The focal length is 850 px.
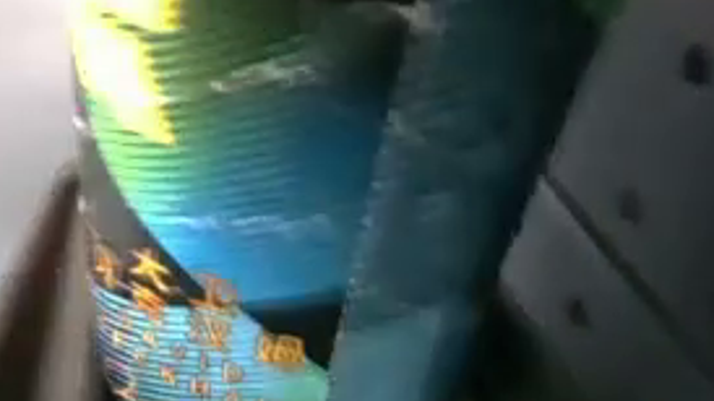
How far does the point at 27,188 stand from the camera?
0.808 feet

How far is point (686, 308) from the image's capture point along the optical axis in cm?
13.1

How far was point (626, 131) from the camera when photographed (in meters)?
0.14

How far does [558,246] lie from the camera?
15.7cm

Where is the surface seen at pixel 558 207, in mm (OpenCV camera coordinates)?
(33, 1, 157)

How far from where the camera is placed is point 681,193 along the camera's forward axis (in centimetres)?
13.0

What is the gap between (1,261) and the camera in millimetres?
222

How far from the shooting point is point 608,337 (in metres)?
0.15

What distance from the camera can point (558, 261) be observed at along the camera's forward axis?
0.517 ft

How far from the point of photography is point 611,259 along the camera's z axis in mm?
144
